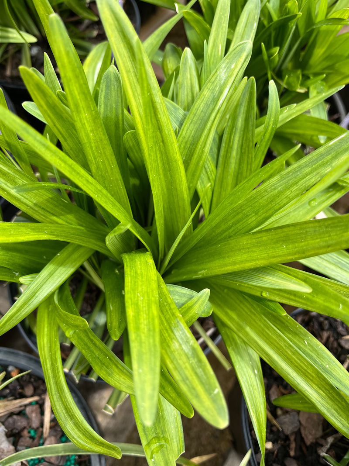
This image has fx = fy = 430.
Can you tell how far the spot at pixel (63, 59) is from the camera in meters? Just the number.

0.221

Assess if the strap-shaped leaf at (86, 113) is at a larger distance from the camera than the small stone at (311, 426).

No

Could you estimate how far the spot at pixel (237, 311) is from the camera in meters? Just the number.

0.299

what depth is the spot at pixel (107, 95) at
Report lengths in meters. Just the number.

0.289

